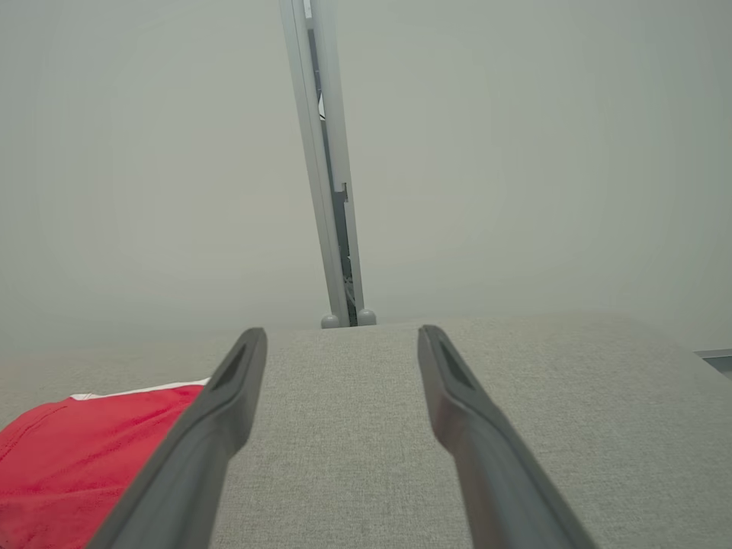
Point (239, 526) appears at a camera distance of 22.9 centimetres.
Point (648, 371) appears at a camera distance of 36.3 centimetres.
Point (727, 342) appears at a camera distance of 82.1 centimetres.
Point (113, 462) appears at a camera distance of 22.7 centimetres.
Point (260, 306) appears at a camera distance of 77.8 centimetres.
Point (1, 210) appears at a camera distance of 67.3 centimetres.
